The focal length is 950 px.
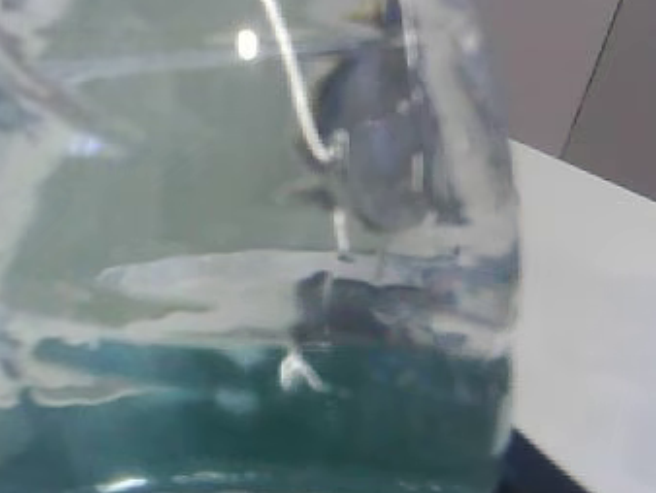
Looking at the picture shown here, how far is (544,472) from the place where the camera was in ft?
0.33

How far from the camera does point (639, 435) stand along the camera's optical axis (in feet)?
1.86

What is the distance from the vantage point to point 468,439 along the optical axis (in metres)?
0.10

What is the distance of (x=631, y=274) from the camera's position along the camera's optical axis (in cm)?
71.6

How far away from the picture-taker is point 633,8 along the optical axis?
1632mm

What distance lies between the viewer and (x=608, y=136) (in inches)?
68.25

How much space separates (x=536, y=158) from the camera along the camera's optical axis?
2.789 feet

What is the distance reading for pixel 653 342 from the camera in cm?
64.9

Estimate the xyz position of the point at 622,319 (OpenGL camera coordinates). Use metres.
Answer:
(0.192, -0.047, -0.665)

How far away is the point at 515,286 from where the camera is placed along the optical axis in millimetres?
626
